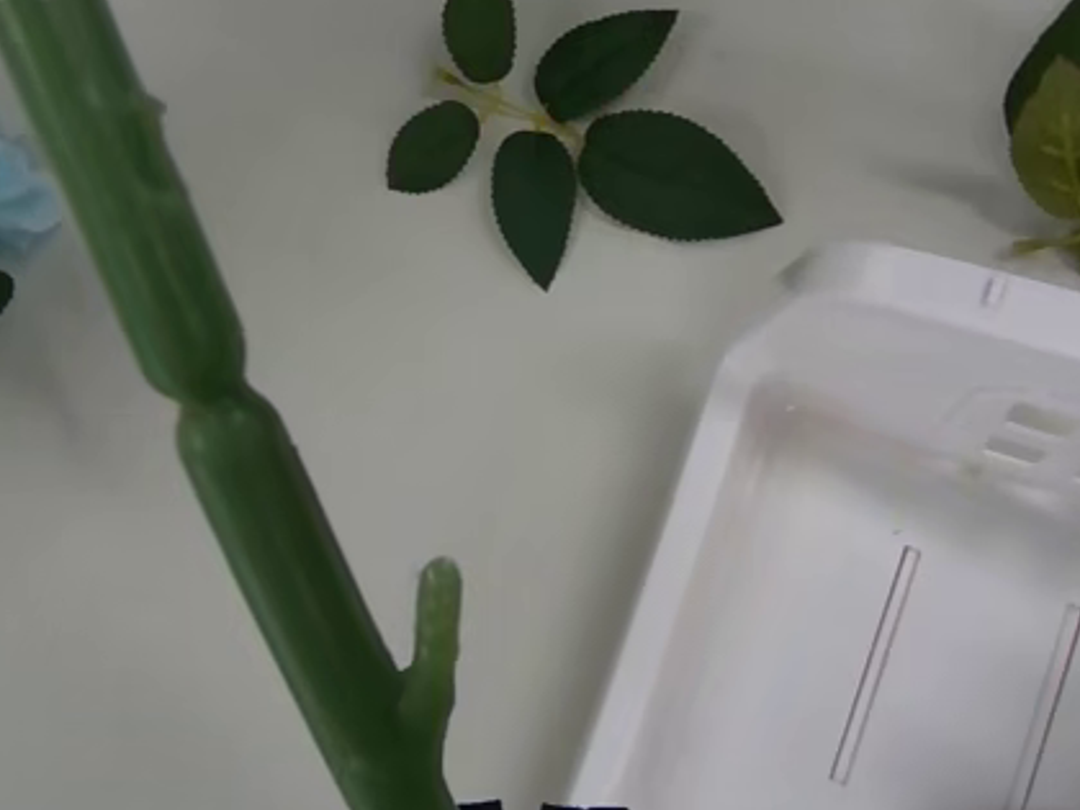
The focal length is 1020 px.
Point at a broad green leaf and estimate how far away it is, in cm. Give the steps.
Location: (641, 168)
Opposite edges: (585, 148), (775, 212)
Span in pixels = √((775 − 585)² + (212 − 148)²) = 200 px
True span ≈ 7.2 cm
Distance = focal length × true span / span in pixels = 1020 × 7.2 / 200 = 36.7 cm
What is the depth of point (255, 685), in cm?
37.8
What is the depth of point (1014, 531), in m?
0.30
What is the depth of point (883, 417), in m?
0.30
